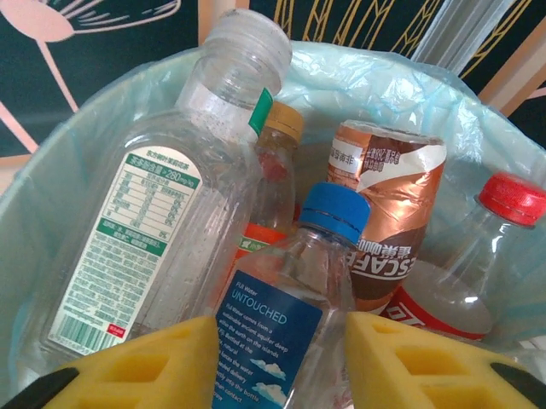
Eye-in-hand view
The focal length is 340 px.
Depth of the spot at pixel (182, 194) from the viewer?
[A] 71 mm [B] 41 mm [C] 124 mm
[C]
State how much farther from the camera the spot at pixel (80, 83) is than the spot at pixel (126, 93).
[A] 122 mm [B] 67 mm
[A]
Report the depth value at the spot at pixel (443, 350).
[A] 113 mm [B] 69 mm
[B]
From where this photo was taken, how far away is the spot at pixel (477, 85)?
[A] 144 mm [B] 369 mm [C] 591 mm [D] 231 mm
[B]
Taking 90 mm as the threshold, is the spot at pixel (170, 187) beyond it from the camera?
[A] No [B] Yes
[B]
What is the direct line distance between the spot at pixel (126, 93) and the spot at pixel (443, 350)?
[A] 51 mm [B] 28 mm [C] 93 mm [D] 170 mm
[D]
